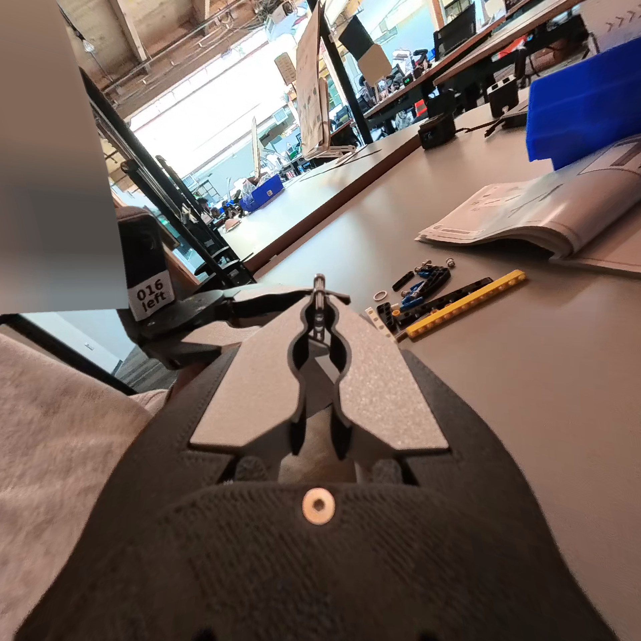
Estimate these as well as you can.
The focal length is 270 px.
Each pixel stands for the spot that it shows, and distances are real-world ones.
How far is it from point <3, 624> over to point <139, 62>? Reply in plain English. roughly 6707 millimeters
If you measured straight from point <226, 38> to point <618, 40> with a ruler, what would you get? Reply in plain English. Roughly 6751 millimeters.
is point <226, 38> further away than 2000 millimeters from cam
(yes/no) yes
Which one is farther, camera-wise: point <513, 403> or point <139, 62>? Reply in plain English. point <139, 62>
